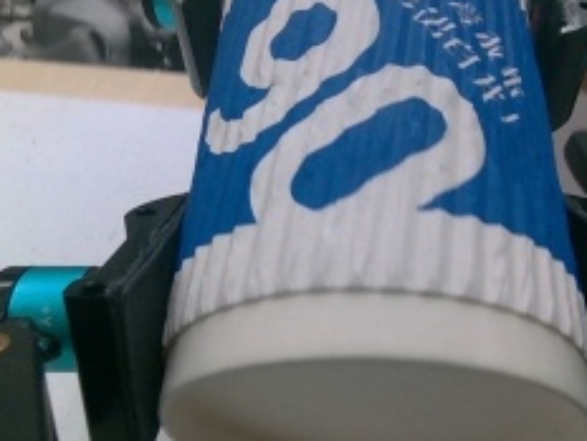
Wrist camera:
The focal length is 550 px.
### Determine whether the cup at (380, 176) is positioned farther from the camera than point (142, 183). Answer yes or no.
no

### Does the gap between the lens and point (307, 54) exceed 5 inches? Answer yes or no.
no

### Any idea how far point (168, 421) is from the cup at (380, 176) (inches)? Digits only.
1.9

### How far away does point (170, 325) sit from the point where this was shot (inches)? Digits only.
3.1

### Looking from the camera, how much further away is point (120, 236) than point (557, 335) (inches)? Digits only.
11.0

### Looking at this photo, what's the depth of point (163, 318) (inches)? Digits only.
3.3

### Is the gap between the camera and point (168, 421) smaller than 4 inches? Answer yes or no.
yes

